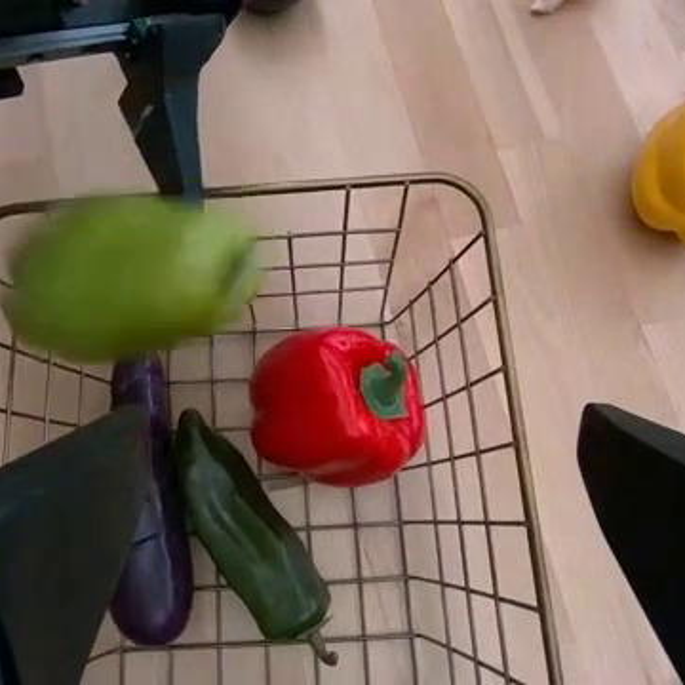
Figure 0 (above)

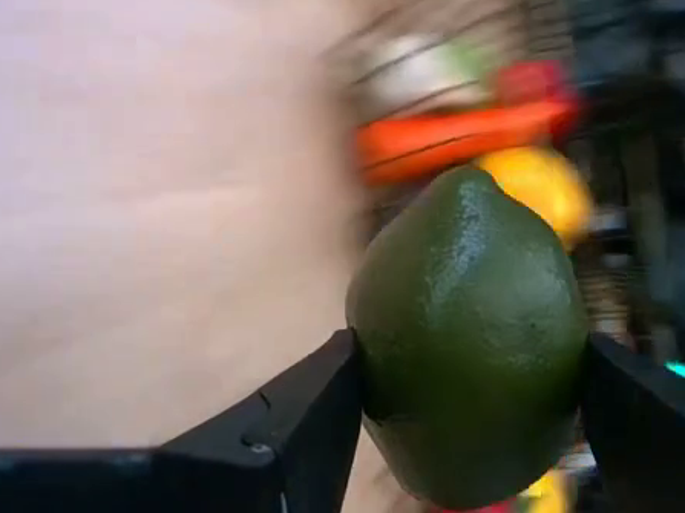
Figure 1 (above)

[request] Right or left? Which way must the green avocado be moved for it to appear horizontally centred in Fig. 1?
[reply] Left
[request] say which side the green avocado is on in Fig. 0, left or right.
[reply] Left
